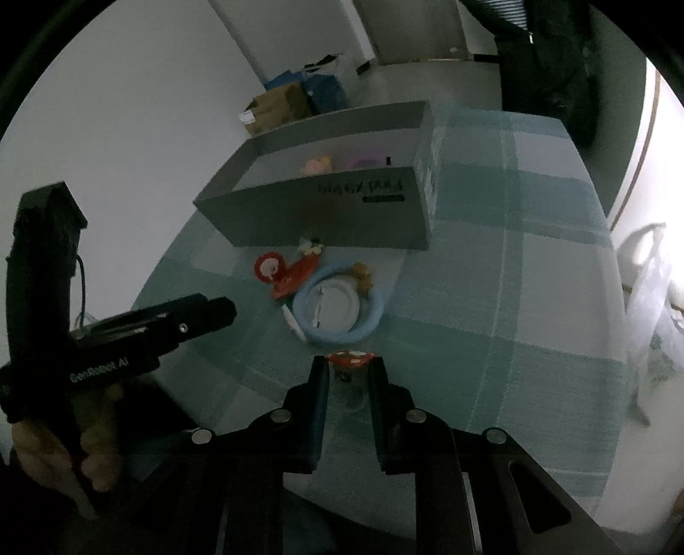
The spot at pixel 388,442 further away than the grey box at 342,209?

No.

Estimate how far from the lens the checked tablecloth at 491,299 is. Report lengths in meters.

0.128 m.

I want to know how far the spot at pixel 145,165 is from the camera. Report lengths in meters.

0.677 m.

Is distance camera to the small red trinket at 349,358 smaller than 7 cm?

No.

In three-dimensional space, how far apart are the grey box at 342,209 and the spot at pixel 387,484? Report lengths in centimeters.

14.9 cm.

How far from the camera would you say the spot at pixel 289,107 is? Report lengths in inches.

33.8 in.

